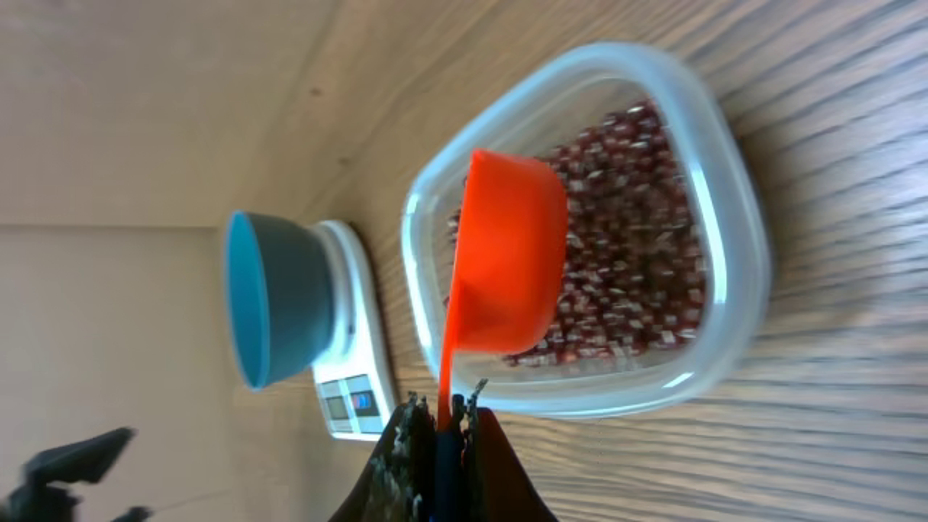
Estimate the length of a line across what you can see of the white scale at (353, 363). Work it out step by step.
Real span ≈ 21.0 cm
Opposite edges: (323, 223), (364, 439)
Apparent span = √((364 - 323)² + (439 - 223)²) = 220 px
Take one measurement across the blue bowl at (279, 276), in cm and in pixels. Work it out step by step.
Real span ≈ 13.9 cm
Opposite edges: (273, 216), (285, 377)
Apparent span = √((285 - 273)² + (377 - 216)²) = 161 px
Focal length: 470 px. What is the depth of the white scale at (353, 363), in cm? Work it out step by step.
Distance from the camera = focal length × real span / apparent span = 470 × 21.0 / 220 = 44.9 cm
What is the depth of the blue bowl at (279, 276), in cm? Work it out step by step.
Distance from the camera = focal length × real span / apparent span = 470 × 13.9 / 161 = 40.6 cm
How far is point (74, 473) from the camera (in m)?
0.466
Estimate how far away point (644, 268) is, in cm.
18.1
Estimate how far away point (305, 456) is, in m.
0.653
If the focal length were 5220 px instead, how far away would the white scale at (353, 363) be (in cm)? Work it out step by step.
Distance from the camera = focal length × real span / apparent span = 5220 × 21.0 / 220 = 498.3 cm
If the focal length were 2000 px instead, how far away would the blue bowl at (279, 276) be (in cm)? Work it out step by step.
Distance from the camera = focal length × real span / apparent span = 2000 × 13.9 / 161 = 172.7 cm
